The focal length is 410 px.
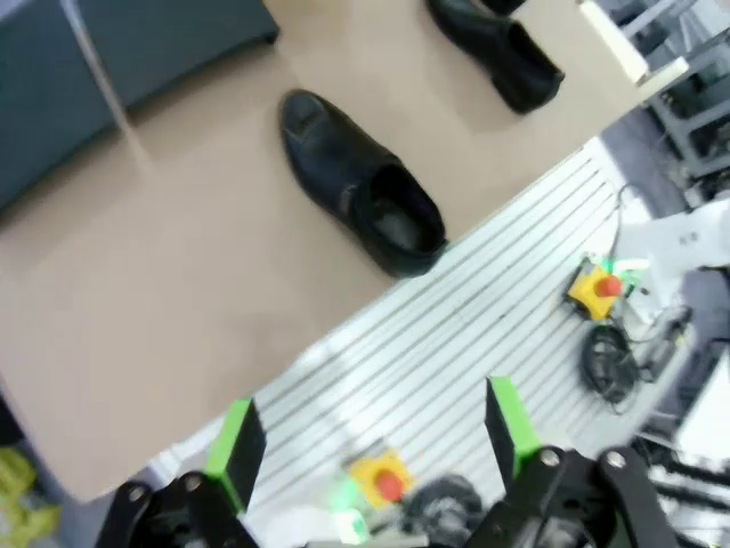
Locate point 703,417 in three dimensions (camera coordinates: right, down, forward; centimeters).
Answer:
(75.3, 30.6, 66.8)

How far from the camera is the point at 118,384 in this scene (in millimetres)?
404

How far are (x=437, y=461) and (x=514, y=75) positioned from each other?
611 millimetres

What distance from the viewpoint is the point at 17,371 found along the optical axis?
0.369 m

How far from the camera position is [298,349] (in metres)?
0.462

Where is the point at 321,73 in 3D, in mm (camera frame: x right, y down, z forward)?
(-61, -279, 510)

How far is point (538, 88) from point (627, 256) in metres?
0.401

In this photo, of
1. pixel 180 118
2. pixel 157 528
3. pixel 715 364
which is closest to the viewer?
pixel 157 528

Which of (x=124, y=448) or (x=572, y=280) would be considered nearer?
(x=124, y=448)

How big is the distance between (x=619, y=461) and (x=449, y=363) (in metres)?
0.576

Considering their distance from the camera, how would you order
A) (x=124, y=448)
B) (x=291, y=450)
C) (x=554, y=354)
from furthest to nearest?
(x=554, y=354) → (x=291, y=450) → (x=124, y=448)

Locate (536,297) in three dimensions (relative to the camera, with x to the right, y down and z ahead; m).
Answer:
(0.307, 0.030, 0.706)

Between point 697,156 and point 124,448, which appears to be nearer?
point 124,448

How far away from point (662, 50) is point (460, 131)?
9.161 ft

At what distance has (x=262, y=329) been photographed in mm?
455

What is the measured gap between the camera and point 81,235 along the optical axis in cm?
41.2

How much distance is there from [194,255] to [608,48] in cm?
88.0

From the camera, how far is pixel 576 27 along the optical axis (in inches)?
25.95

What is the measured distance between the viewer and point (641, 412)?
0.742 metres

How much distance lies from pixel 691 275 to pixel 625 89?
184.2 centimetres

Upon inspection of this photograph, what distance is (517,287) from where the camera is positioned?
0.698 meters

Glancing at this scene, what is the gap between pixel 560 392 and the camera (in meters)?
0.702

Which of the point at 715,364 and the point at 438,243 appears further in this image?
the point at 715,364
